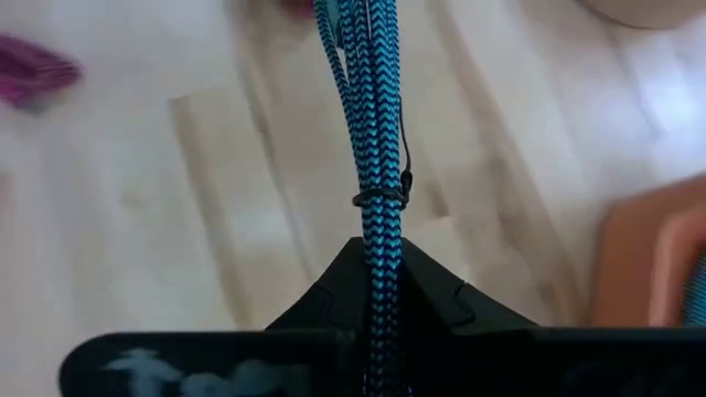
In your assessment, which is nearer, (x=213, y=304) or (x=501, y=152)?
(x=213, y=304)

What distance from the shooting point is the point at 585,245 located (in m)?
0.21

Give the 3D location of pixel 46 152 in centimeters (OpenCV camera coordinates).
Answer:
(-16.3, -2.3, 19.1)

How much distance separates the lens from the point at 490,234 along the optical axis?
205mm

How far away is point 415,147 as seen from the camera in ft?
0.68

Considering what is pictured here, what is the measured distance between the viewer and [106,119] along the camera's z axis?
195 mm

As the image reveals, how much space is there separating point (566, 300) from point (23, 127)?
0.32 meters

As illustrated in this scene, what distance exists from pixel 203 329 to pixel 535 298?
0.603 ft

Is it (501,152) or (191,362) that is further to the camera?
(501,152)

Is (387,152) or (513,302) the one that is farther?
(513,302)

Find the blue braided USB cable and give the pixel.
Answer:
(373, 143)

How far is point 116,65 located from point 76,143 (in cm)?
4.8

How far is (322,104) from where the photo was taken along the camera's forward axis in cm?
20.6

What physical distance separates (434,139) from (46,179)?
0.21m

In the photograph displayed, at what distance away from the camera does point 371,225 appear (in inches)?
3.44

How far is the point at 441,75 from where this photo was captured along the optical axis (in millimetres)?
213

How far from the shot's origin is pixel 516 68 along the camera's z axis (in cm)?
21.8

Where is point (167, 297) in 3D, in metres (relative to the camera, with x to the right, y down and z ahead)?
(-0.097, 0.053, 0.188)
